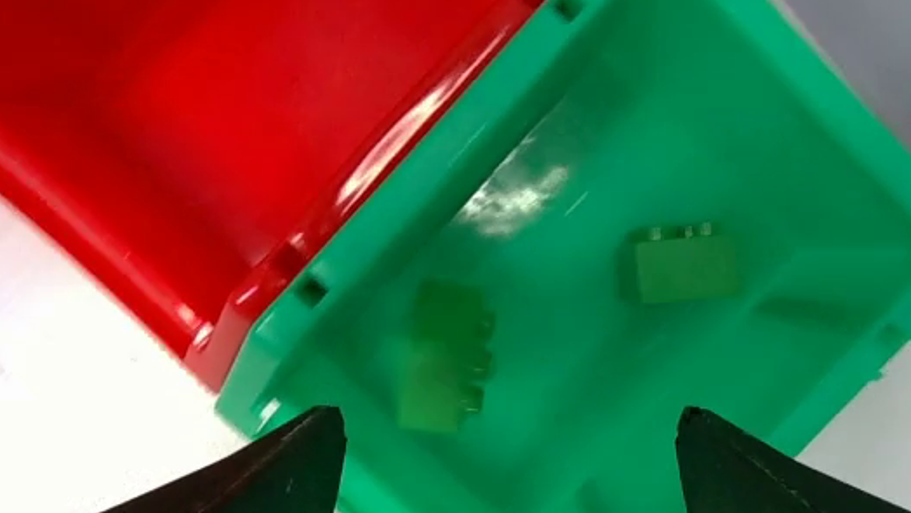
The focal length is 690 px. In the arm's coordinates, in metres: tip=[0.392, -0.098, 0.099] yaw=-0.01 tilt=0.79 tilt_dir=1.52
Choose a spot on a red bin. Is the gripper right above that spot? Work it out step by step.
Red bin: at (190, 87)
Going straight down, the gripper lands at: (501, 368)
Gap right in the image ≈ -0.105 m
Gap up in the image ≈ 0.097 m
Image right, in the arm's axes = (cos(yaw), sin(yaw)) = (cos(-0.01), sin(-0.01)) = (1.000, -0.010)
Image up, in the arm's axes = (-sin(yaw), cos(yaw)) = (0.010, 1.000)
Move = gap right · image right + gap up · image up = -0.105 · (1.000, -0.010) + 0.097 · (0.010, 1.000) = (-0.104, 0.098) m
New position = tip + move = (0.392, -0.098) + (-0.104, 0.098) = (0.288, 0.000) m
Length of the move = √((-0.104)² + 0.098²) = 0.143 m
Lined up (within 0.02 m)? 0.143 ≥ 0.02, so no
